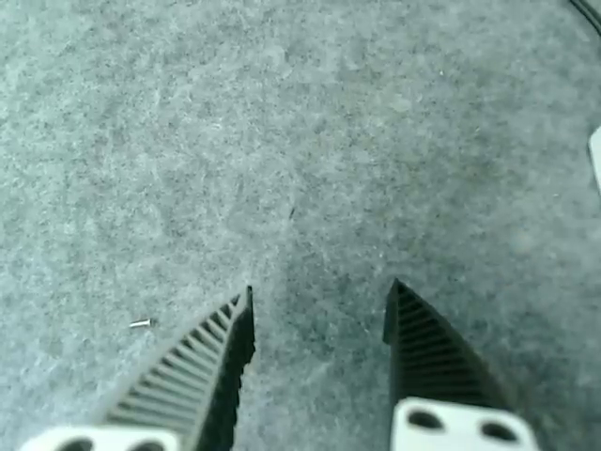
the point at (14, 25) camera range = 20.2 cm
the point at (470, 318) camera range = 14.0 cm
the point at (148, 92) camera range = 18.1 cm
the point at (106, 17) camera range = 19.4 cm
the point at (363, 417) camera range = 13.9 cm
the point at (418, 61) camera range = 16.5 cm
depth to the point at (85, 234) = 17.0 cm
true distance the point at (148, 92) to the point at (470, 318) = 15.4 cm
